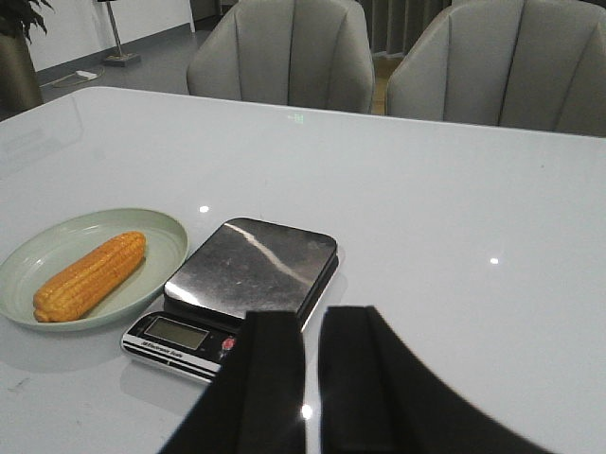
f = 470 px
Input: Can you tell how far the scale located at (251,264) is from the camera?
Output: 46.5 cm
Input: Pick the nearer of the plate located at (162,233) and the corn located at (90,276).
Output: the corn
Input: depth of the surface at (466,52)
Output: 106.6 cm
